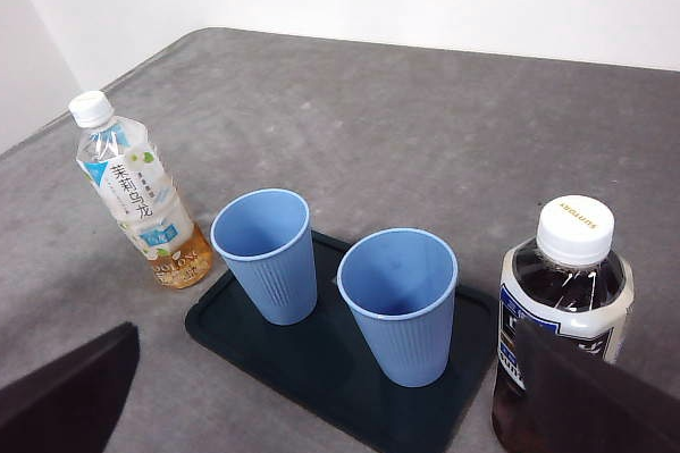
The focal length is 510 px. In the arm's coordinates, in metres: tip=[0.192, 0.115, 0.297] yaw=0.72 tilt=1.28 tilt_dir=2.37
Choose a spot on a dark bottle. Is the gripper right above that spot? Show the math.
Dark bottle: at (562, 317)
Where the gripper would land: below the image
Error right in the image ≈ 0.086 m
Error up in the image ≈ 0.079 m
Image right, in the arm's axes = (cos(yaw), sin(yaw)) = (cos(0.72), sin(0.72)) = (0.752, 0.659)
Image up, in the arm's axes = (-sin(yaw), cos(yaw)) = (-0.659, 0.752)
Move = error right × image right + error up × image up = 0.086 × (0.752, 0.659) + 0.079 × (-0.659, 0.752) = (0.013, 0.116) m
Target = tip + move = (0.192, 0.115) + (0.013, 0.116) = (0.205, 0.231) m
Distance to move = √(0.013² + 0.116²) = 0.117 m
Lined up (within 0.02 m)? 0.117 ≥ 0.02, so no
